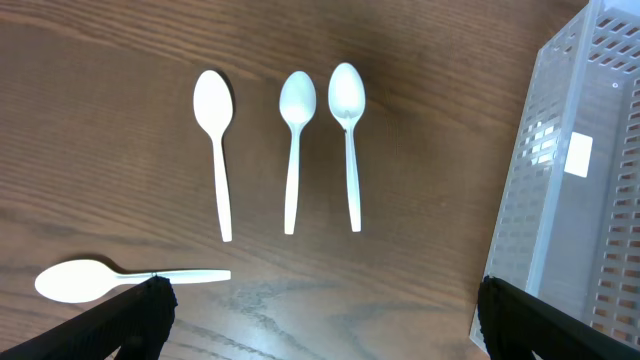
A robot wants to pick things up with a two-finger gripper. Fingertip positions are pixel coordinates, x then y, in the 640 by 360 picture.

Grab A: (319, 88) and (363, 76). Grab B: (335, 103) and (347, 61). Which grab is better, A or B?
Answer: A

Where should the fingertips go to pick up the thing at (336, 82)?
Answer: [[315, 101], [373, 85]]

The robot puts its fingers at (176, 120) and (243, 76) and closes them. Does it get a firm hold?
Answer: Yes

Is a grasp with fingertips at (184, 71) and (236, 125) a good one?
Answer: No

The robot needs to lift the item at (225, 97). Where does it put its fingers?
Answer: [[185, 108], [244, 109]]

